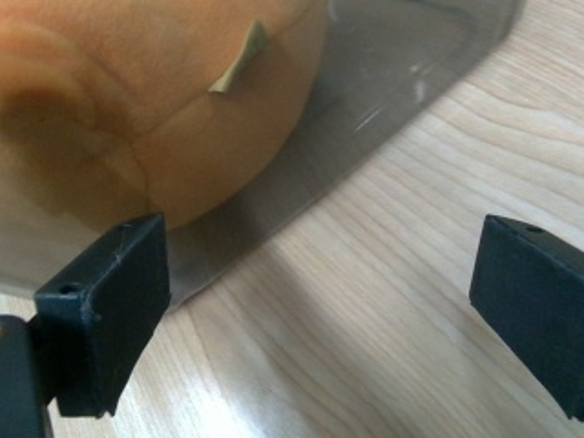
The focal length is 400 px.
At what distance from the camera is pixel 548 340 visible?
0.232 feet

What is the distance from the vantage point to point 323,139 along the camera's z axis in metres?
0.158

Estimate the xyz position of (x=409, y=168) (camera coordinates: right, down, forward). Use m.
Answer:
(0.041, -0.018, 0.140)

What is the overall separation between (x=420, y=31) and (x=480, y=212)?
0.083 meters

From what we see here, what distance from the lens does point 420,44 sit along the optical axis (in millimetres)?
163

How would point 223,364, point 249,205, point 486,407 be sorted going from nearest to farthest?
point 486,407 → point 223,364 → point 249,205

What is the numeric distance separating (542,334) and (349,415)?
2.25 inches

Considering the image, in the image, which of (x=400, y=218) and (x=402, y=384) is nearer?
(x=402, y=384)

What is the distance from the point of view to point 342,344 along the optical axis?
0.387ft

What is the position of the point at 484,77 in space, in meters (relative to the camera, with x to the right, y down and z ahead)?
(0.072, -0.053, 0.149)

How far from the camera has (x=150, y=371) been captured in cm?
13.2

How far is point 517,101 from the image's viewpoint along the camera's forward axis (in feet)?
0.461

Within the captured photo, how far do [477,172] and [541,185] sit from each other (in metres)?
0.018

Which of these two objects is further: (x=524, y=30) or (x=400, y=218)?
(x=524, y=30)

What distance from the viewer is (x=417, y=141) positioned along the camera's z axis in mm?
144

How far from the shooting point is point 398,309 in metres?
0.118

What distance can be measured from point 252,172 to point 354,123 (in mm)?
45

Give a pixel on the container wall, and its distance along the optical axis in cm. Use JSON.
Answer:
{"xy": [369, 101], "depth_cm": 16.0}
